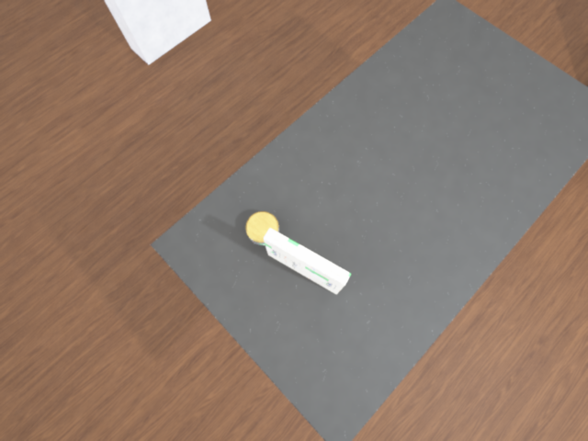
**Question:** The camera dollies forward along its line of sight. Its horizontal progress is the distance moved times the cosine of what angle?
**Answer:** approximately 71 degrees

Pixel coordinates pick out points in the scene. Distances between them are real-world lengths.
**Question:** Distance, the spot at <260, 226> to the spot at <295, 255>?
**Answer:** approximately 7 inches

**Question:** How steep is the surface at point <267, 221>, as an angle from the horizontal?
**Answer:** approximately 0 degrees

